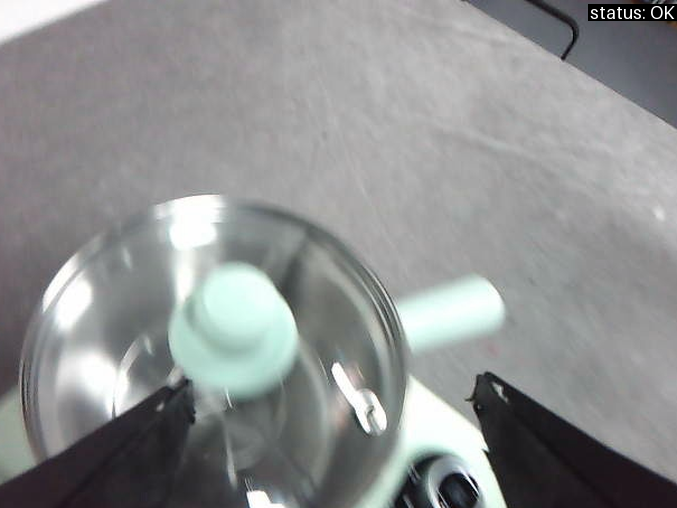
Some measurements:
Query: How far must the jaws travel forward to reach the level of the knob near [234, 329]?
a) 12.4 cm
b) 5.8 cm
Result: b) 5.8 cm
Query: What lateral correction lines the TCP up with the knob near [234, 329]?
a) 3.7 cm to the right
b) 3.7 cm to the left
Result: b) 3.7 cm to the left
